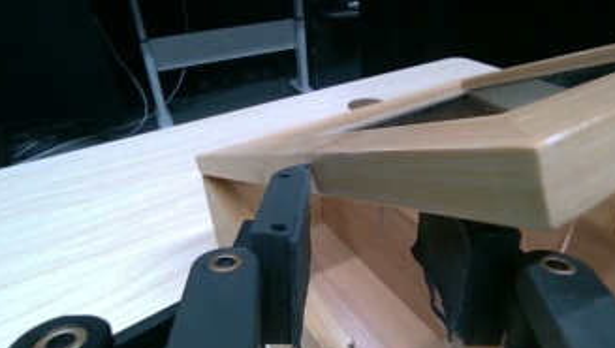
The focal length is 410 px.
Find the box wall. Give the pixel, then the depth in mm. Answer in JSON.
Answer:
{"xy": [356, 311], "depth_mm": 248}

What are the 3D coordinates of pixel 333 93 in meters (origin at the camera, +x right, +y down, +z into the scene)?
(0.038, -0.113, 0.573)

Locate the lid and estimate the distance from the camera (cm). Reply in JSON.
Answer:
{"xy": [497, 155], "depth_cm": 6.1}

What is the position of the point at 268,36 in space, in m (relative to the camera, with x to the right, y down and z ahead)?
(-0.201, -0.713, 2.144)

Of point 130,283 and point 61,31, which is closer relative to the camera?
point 130,283

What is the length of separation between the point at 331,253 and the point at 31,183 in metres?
0.312

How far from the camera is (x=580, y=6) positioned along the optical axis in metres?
1.063

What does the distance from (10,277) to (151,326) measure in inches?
11.84

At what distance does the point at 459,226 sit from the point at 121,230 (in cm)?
31.6

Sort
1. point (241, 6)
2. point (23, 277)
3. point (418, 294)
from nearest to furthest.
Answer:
point (418, 294)
point (23, 277)
point (241, 6)

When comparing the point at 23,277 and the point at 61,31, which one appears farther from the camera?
the point at 61,31

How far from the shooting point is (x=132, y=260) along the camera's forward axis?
0.306m

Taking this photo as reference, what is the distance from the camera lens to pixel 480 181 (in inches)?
2.58

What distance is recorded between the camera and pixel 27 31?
1.715 meters

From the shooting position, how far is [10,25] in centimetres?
171.3

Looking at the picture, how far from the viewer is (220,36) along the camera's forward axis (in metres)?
2.043

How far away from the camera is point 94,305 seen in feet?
0.890

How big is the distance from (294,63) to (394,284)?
2516mm

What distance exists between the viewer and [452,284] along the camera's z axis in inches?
3.29
